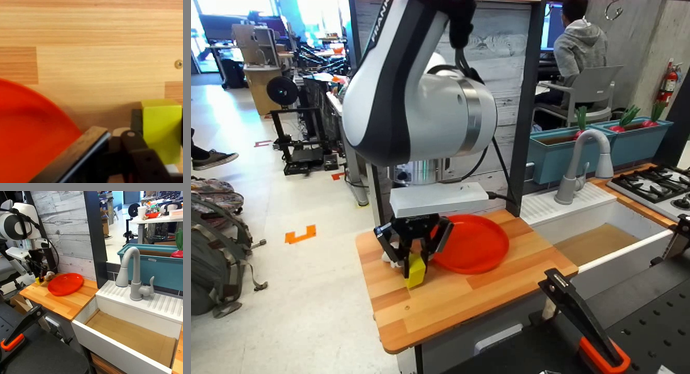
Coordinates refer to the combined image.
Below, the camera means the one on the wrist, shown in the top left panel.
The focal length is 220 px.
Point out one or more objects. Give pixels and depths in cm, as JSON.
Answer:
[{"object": "yellow block", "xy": [161, 132], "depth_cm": 15.1}, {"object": "wooden counter", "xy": [111, 62], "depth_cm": 18.9}]

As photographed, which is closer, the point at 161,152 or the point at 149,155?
the point at 149,155

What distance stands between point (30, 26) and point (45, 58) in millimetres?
27

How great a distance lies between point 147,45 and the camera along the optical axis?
18.6cm

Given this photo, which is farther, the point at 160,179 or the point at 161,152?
the point at 161,152

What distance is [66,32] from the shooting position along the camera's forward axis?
0.186 metres

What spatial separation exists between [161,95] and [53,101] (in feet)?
0.302

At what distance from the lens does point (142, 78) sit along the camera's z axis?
0.621ft

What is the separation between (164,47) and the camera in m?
0.186

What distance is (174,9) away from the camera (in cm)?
18.2

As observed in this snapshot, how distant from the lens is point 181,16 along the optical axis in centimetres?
18.2

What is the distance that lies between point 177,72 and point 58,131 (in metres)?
0.113

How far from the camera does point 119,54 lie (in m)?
0.188

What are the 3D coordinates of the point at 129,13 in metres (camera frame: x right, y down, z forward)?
(0.031, -0.064, 0.183)

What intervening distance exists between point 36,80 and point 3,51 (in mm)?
33

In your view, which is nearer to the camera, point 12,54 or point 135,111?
point 135,111

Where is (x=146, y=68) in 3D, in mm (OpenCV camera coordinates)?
(47, -19, 188)

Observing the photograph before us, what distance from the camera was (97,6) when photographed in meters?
0.183
